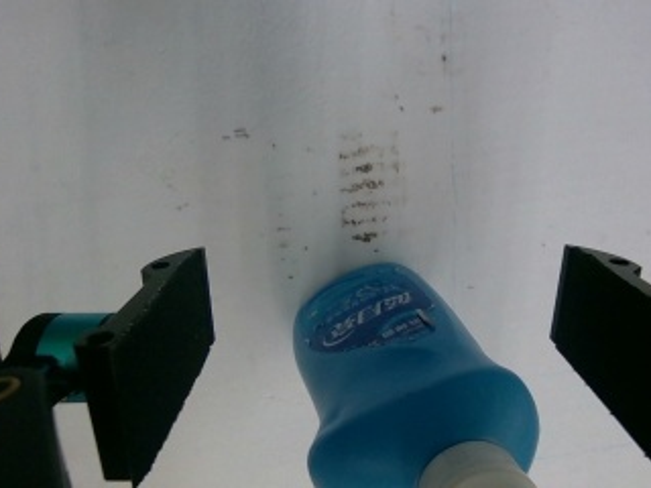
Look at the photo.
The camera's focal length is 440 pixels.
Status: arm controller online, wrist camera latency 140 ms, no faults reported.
**Camera-to-pixel x=548, y=283 range? Roughly is fine.**
Approx. 32 cm.

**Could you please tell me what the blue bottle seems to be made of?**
It seems to be made of plastic.

**Guess how far pixel x=190, y=190 is from the lens. Roughly is fine.**
Approx. 28 cm.

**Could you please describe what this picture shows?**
A blue bottle with a pale cap and a dark blue label lies on a scuffed, whitish surface, with black gripper fingers visible on either side.

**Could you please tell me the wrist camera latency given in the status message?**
The wrist camera latency is 140 ms.

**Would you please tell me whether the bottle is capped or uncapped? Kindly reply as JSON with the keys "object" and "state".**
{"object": "bottle", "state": "capped"}

